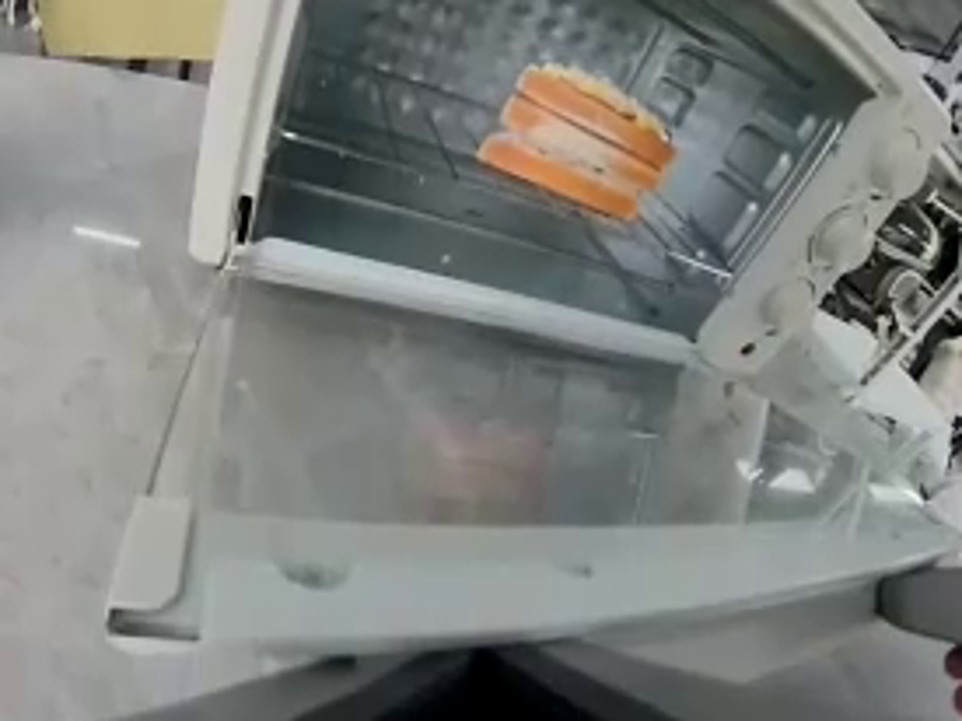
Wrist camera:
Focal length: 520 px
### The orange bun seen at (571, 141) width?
Looks like 7.3 cm.

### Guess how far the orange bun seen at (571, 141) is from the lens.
Estimated at 29.3 cm.

